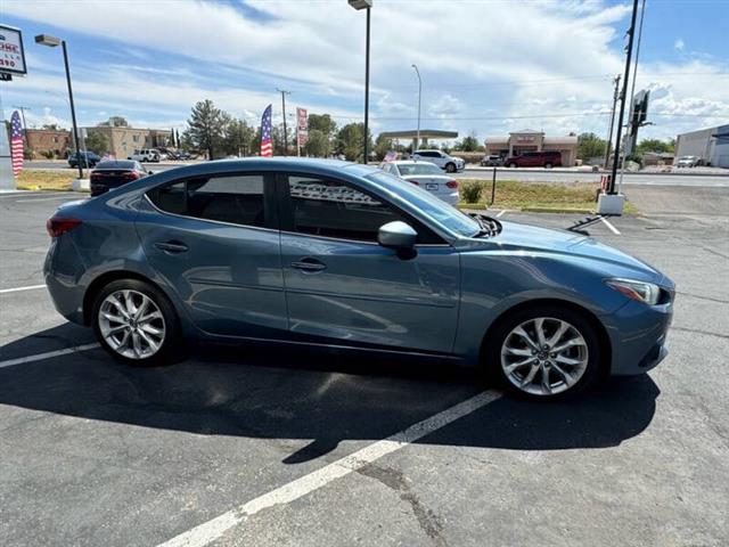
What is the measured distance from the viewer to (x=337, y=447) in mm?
2797

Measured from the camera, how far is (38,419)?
3.09 metres

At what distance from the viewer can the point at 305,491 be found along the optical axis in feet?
7.97

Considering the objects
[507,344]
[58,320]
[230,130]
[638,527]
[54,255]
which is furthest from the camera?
[230,130]

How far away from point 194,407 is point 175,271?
1005mm

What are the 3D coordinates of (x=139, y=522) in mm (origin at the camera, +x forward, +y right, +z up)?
(2219, -1033, -1143)

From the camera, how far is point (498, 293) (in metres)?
3.11

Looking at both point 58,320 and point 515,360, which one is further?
point 58,320

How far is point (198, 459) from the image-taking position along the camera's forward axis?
2.68 metres

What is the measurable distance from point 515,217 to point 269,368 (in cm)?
1171

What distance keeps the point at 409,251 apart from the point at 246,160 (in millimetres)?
1512

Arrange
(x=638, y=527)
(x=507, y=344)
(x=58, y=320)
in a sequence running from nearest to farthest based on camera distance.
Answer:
(x=638, y=527) < (x=507, y=344) < (x=58, y=320)

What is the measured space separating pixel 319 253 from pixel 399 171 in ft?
35.2

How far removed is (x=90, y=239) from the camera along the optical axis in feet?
12.3

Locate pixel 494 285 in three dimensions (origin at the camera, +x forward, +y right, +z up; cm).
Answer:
(311, 84, -8)

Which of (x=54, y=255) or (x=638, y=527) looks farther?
(x=54, y=255)

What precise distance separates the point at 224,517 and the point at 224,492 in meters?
0.18

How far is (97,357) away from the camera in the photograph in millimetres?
4004

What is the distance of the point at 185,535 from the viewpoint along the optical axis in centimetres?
214

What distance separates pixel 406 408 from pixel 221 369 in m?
1.51

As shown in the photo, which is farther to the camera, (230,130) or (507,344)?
(230,130)

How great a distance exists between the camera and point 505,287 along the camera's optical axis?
3.10 m

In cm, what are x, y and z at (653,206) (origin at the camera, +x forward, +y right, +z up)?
(1719, 1028, 237)
